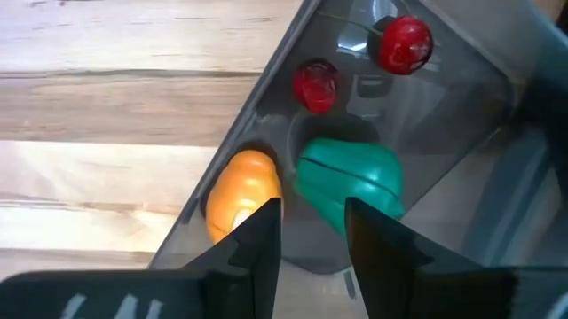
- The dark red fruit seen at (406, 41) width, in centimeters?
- 2.2 centimeters
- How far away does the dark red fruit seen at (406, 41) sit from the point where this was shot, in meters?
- 0.124 meters
